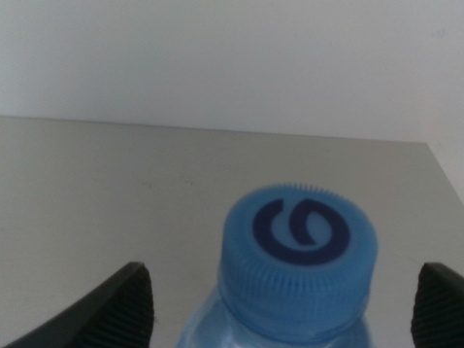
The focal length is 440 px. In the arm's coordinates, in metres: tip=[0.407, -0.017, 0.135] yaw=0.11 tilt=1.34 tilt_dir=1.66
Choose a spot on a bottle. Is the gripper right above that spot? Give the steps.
Bottle: at (286, 301)
Going straight down, the gripper lands: below the picture
Offset right in the picture ≈ 0.017 m
Offset up in the picture ≈ 0.093 m
Picture right, in the arm's axes = (cos(yaw), sin(yaw)) = (cos(0.11), sin(0.11)) = (0.994, 0.110)
Picture up, in the arm's axes = (-sin(yaw), cos(yaw)) = (-0.110, 0.994)
Move = offset right × picture right + offset up × picture up = 0.017 × (0.994, 0.110) + 0.093 × (-0.110, 0.994) = (0.007, 0.094) m
New position = tip + move = (0.407, -0.017) + (0.007, 0.094) = (0.414, 0.077) m
Distance to move = √(0.007² + 0.094²) = 0.094 m
Lined up (within 0.02 m)? 0.094 ≥ 0.02, so no
